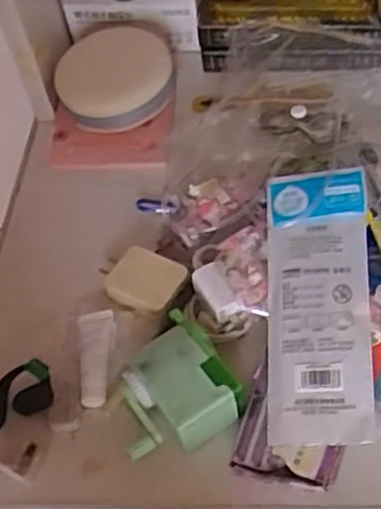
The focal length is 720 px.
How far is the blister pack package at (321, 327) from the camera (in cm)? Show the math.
Edges: (310, 173), (323, 447)
True size ≈ 19.5 cm
Apparent size = √((323 - 310)² + (447 - 173)²) = 274 px
Distance from the camera = focal length · true size / apparent size = 720 · 19.5 / 274 = 51.2 cm
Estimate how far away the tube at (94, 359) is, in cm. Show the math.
Edges: (96, 311), (99, 408)
True size ≈ 7.2 cm
Apparent size = √((99 - 96)² + (408 - 311)²) = 97 px
Distance from the camera = focal length · true size / apparent size = 720 · 7.2 / 97 = 53.4 cm
